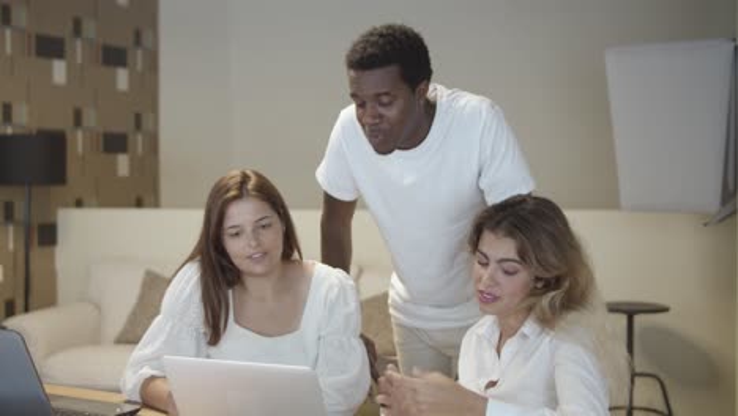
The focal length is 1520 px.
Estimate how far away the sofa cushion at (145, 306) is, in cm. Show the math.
Opposite edges: (160, 273), (128, 344)
Actual size ≈ 26.0 cm
Apparent size = √((160 − 128)² + (344 − 273)²) = 78 px
Depth = focal length × actual size ÷ apparent size = 1520 × 26.0 ÷ 78 = 506.7 cm
